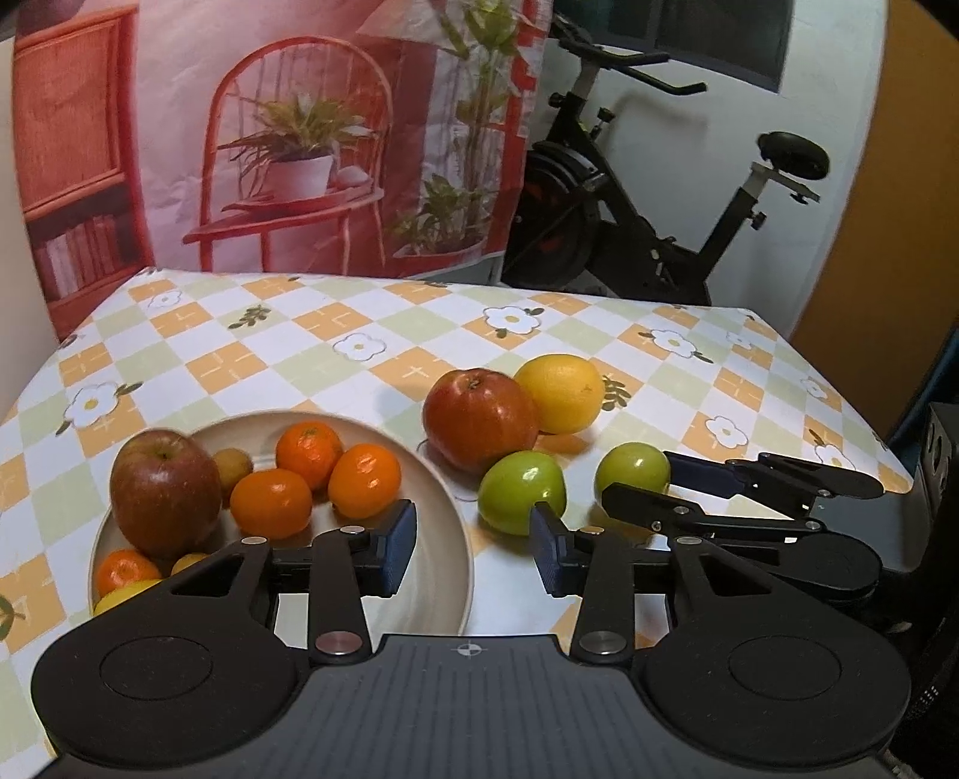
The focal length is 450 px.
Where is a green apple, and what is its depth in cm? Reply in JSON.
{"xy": [524, 480], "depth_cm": 22.5}
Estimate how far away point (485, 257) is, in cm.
131.8
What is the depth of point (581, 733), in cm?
4.2
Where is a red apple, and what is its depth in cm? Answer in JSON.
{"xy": [480, 417], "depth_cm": 24.7}
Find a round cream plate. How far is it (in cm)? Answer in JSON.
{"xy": [431, 604], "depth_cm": 19.7}
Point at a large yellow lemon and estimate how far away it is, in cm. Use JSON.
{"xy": [564, 385], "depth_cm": 28.0}
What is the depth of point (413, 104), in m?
0.82
